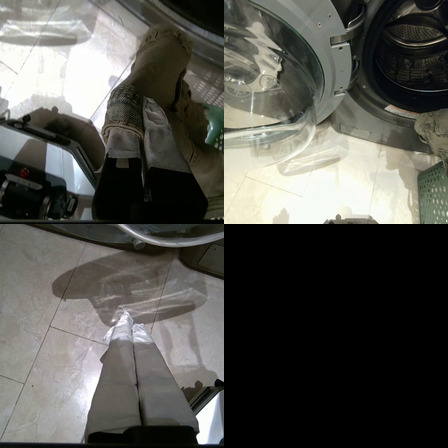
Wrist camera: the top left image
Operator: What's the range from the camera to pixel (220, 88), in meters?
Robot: 0.719 meters.
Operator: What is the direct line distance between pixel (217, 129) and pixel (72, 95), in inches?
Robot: 22.4 inches.
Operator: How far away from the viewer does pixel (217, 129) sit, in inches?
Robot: 28.9 inches.
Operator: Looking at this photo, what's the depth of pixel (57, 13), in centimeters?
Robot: 76.1 centimeters.
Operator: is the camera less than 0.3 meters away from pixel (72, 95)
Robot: No.
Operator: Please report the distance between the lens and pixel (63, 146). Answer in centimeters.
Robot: 58.2 centimeters.
